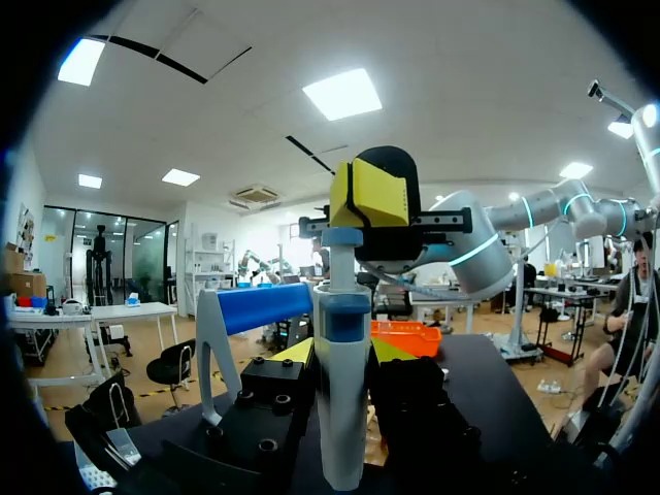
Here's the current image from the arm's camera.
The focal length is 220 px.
**Question:** Any idea how far the surface at (171, 171) is from the surface at (185, 162)? Round it.
**Answer:** Roughly 0.4 m in a straight line.

**Question:** For this image, determine the depth of the surface at (217, 305). Round it.
**Answer:** It's 0.3 m away.

**Question:** how far is the surface at (493, 397) from the surface at (480, 187) in real life
Round it.
**Answer:** I get 4.3 m.

**Question:** delta depth the surface at (480, 187) vs the surface at (171, 171)? Round it.
**Answer:** Around 1.0 m, I think.

